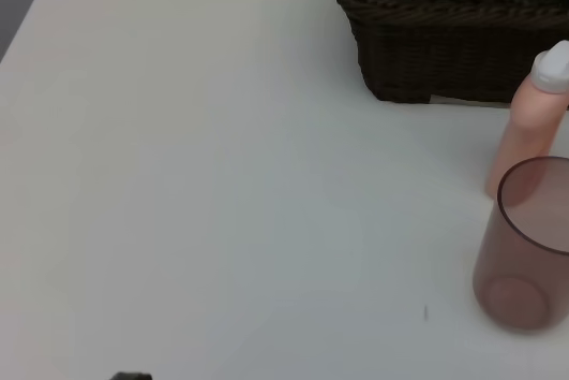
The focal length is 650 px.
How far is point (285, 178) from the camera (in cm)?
47.6
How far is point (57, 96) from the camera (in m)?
0.510
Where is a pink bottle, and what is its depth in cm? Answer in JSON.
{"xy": [541, 100], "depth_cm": 40.5}
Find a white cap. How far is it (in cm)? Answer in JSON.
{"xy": [555, 66], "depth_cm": 39.6}
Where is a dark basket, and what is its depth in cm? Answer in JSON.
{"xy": [461, 33], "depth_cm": 45.6}
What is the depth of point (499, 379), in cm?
39.4
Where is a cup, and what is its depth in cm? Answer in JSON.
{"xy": [558, 221], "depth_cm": 38.0}
